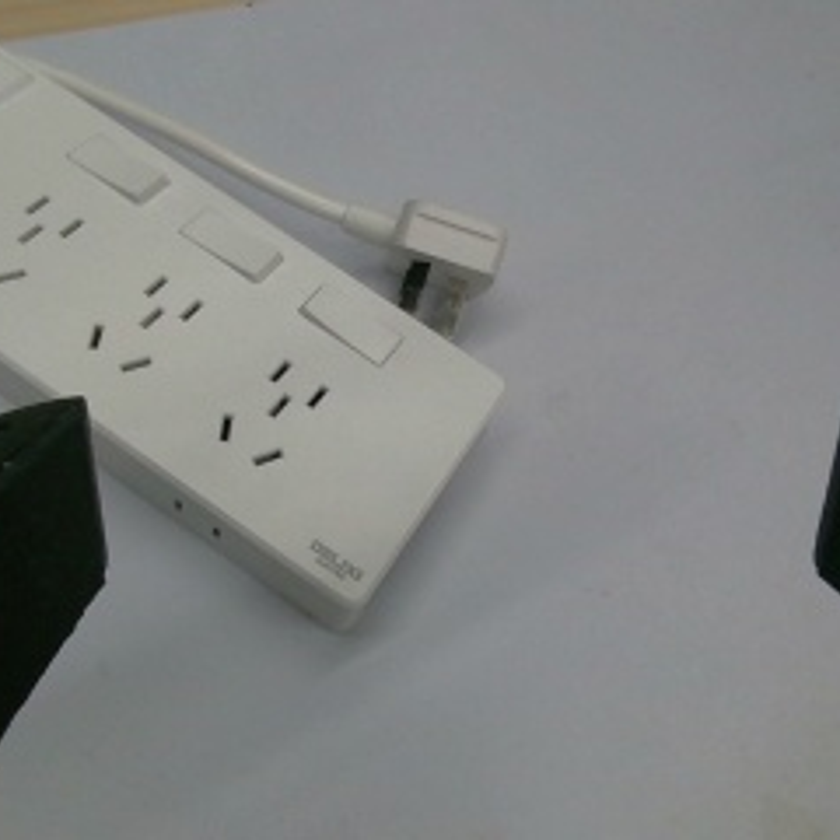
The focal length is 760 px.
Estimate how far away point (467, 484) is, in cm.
23.8
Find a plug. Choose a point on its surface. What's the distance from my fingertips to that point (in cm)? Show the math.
Where the fingertips would meet: pixel (478, 463), depth ≈ 11.2 cm
Plug: pixel (449, 243), depth ≈ 24.2 cm
Ahead = object depth − fingertip depth = 24.2 − 11.2 = 13.0 cm
Right of the fingertips ≈ 0.3 cm
Down from the fingertips ≈ -6.3 cm
Straight-line distance = √(ahead² + right² + down²) = √(13.0² + 0.3² + (-6.3)²) = 14.4 cm
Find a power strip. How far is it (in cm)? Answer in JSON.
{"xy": [47, 246], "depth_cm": 21.7}
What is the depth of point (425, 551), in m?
0.225
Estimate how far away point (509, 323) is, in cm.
27.3
